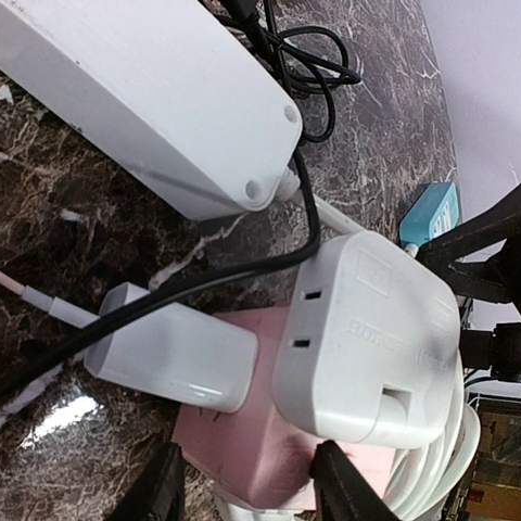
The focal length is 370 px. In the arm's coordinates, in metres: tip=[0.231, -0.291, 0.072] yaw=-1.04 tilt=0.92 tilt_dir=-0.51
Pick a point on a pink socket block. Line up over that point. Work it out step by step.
Pink socket block: at (256, 456)
Spot straight below the gripper: (254, 459)
Gap right in the picture ≈ -0.002 m
Gap up in the picture ≈ 0.003 m
Picture right, in the arm's axes = (cos(yaw), sin(yaw)) = (cos(-1.04), sin(-1.04)) = (0.506, -0.862)
Picture up, in the arm's axes = (-sin(yaw), cos(yaw)) = (0.862, 0.506)
Move = gap right × picture right + gap up × picture up = -0.002 × (0.506, -0.862) + 0.003 × (0.862, 0.506) = (0.002, 0.003) m
New position = tip + move = (0.231, -0.291) + (0.002, 0.003) = (0.233, -0.288) m
Length of the move = √(0.002² + 0.003²) = 0.004 m
Already lined up (within 0.02 m)? 0.004 < 0.02, so yes
